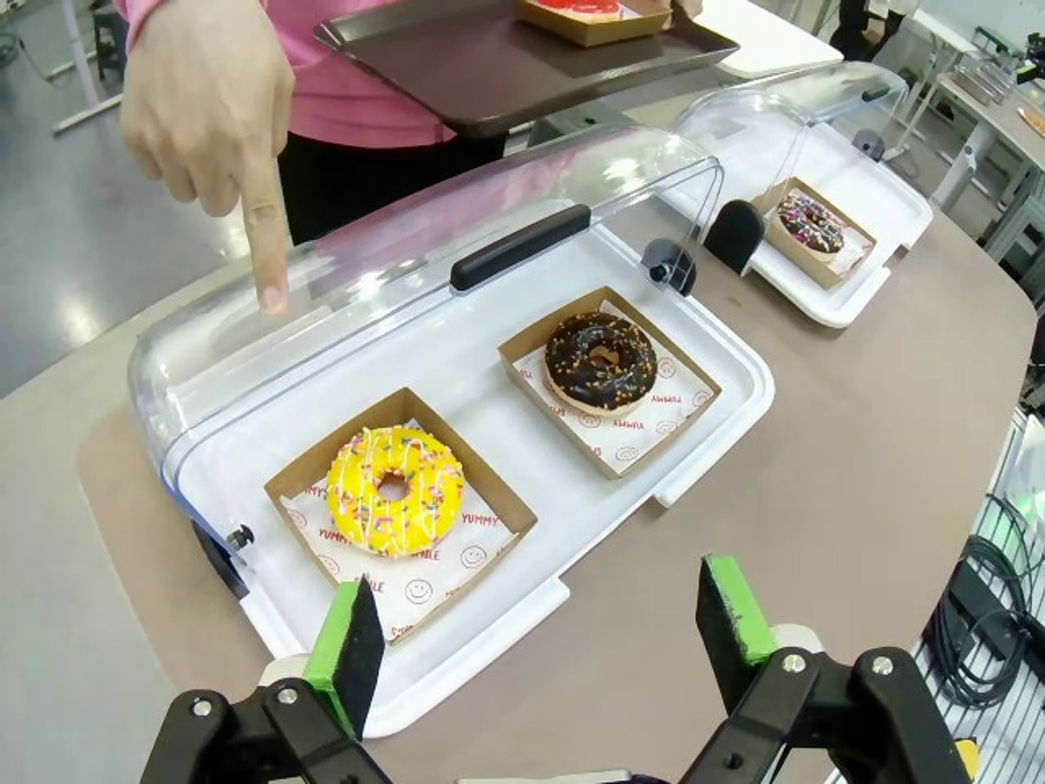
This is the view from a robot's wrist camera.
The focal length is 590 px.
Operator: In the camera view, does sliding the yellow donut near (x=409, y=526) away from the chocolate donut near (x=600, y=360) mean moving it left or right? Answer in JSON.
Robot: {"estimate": "left"}
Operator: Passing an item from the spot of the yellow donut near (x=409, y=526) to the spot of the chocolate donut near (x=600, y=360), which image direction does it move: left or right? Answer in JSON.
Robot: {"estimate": "right"}
